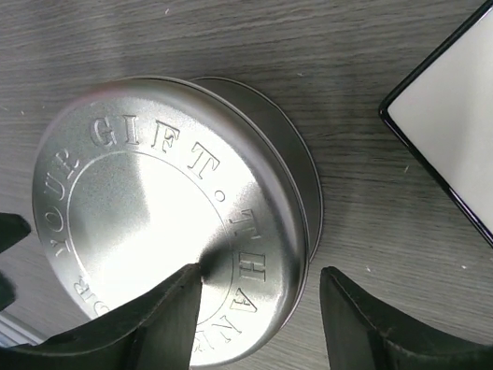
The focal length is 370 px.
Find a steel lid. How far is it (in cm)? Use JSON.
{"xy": [156, 177], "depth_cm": 14.0}
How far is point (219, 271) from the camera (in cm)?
14.6
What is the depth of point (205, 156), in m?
0.130
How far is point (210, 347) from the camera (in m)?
0.163
